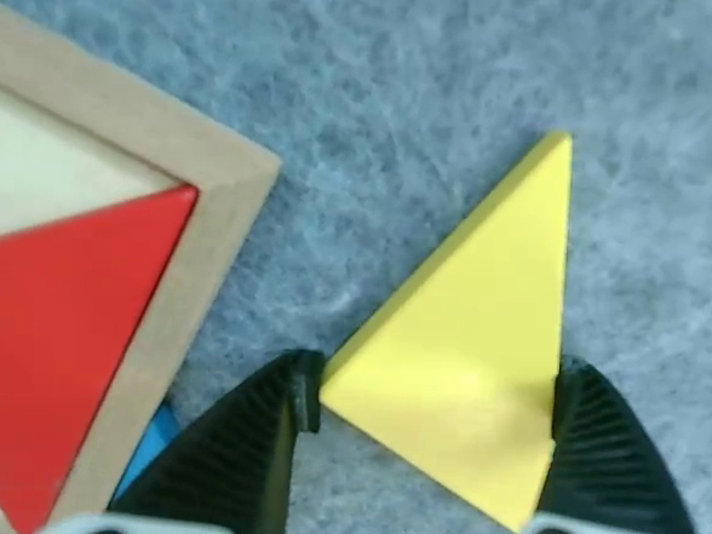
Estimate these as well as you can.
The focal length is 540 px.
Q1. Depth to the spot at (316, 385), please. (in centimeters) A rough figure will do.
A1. 11 cm

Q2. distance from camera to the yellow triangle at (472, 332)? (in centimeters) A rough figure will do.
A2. 10 cm

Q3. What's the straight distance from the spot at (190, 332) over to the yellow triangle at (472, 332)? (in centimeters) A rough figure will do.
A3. 5 cm

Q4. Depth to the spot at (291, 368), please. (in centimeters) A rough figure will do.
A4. 11 cm

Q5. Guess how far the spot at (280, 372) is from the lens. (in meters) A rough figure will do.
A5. 0.11 m

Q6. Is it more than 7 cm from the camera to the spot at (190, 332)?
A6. yes

